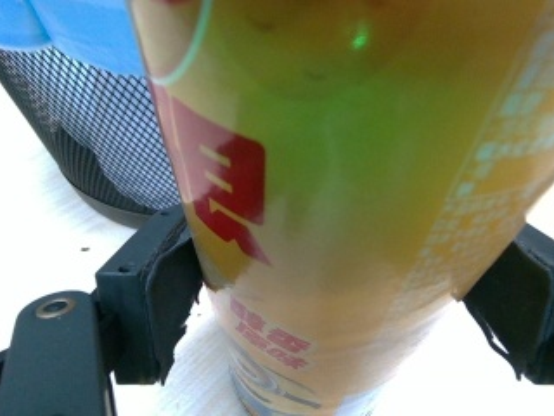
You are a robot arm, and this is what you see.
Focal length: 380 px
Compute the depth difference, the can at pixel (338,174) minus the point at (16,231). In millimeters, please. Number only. -185
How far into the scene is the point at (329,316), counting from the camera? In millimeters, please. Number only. 63
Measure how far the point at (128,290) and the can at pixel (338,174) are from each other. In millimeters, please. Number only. 47
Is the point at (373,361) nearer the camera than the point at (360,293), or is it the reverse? point at (360,293)
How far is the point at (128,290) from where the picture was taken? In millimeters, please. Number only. 69
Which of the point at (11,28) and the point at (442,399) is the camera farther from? point at (442,399)
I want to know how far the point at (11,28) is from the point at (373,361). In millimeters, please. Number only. 138
